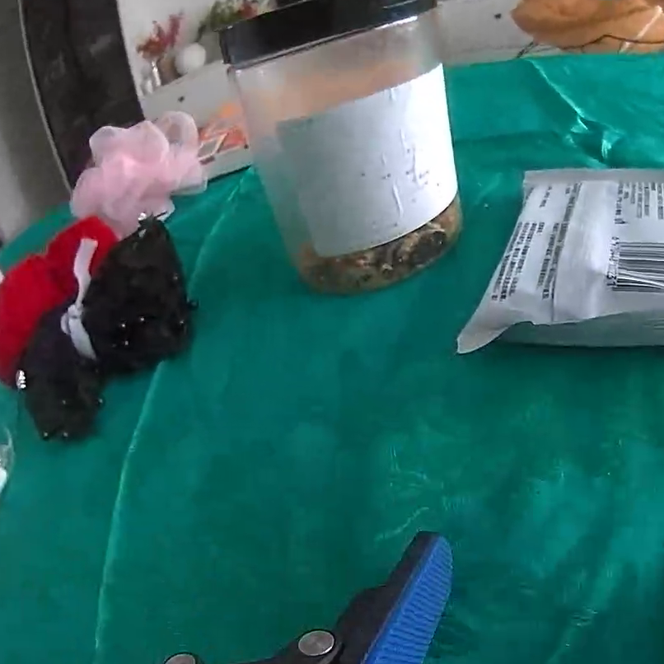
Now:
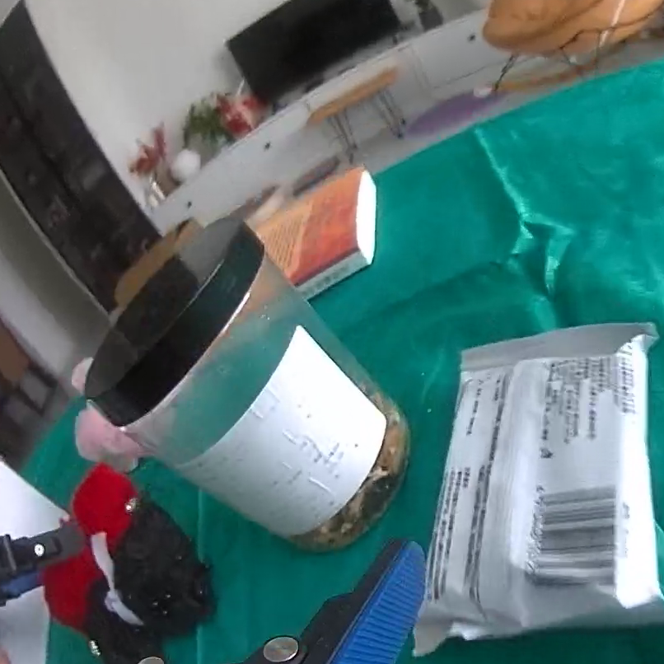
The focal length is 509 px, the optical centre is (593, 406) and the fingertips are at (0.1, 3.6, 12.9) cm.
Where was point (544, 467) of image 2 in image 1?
[619, 228]
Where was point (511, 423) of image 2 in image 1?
[584, 204]
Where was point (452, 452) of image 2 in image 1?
[525, 214]
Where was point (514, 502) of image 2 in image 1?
[592, 242]
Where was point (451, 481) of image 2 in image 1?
[526, 228]
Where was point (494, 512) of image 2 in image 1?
[573, 245]
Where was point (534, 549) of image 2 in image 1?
[613, 266]
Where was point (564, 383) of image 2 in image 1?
[634, 190]
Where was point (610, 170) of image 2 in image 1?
[653, 108]
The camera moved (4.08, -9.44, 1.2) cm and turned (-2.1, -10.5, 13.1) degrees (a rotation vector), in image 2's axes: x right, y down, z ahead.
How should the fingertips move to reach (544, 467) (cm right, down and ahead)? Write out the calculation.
In image 1: (619, 228)
Lens distortion: small
Without the rotation = (619, 228) rotated by (2.1, 10.5, -13.1) degrees = (669, 191)
Shift in y = 191 - 467 = -276 px
Pixels from centre = 191 - 406 = -215 px
Depth = (focal length · move down - pixels from centre · move ahead) / shift = (509 · (-9.44) - (-215) · 1.2) / (-276) = (-4804.96 - (-258)) / (-276) = -4546.96 / (-276) = 16.5 cm
Right of the camera = (x - centre x) · depth / focal length = (544 - 593) · 16.5 / 509 = -1.6 cm
Down from the camera = (y - centre y) · depth / focal length = (467 - 406) · 16.5 / 509 = 2.0 cm
From the fingertips = (right, down, depth) - fingertips = (-1.6, 2.0, 16.5) - (0.1, 3.6, 12.9) = (-1.7, -1.6, 3.6) cm
Between the fingers? no
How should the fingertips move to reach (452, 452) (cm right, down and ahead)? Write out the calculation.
In image 1: (525, 214)
Lens distortion: small
Without the rotation = (525, 214) rotated by (2.1, 10.5, -13.1) degrees = (574, 206)
Shift in y = 206 - 452 = -246 px
Pixels from centre = 206 - 406 = -200 px
Depth = (focal length · move down - pixels from centre · move ahead) / shift = (509 · (-9.44) - (-200) · 1.2) / (-246) = (-4804.96 - (-240)) / (-246) = -4564.96 / (-246) = 18.6 cm
Right of the camera ≈ -5.3 cm
Down from the camera ≈ 1.7 cm
From the fingertips = (right, down, depth) - fingertips = (-5.3, 1.7, 18.6) - (0.1, 3.6, 12.9) = (-5.4, -1.9, 5.7) cm
Between the fingers? no
